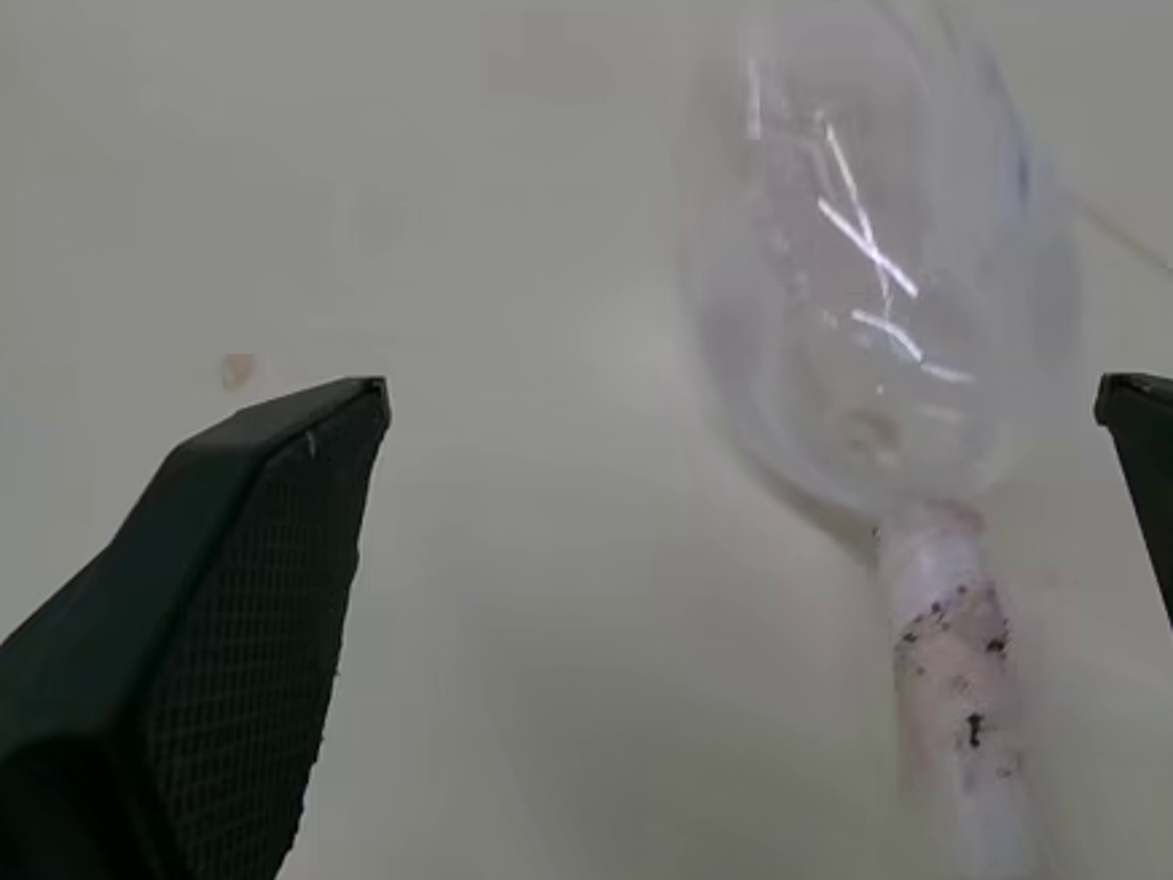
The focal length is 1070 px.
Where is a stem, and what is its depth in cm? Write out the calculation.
Pixel: (962, 698)
Edge pixels: (900, 742), (1019, 722)
Size in the image = sqrt((1019 - 900)^2 + (742 - 722)^2) = 121 px
True size: about 1.5 cm
Distance = focal length * true size / size in the image = 1070 * 1.5 / 121 = 13.3 cm
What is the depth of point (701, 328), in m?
0.206
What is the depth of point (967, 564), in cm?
14.7
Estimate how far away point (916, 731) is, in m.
0.137
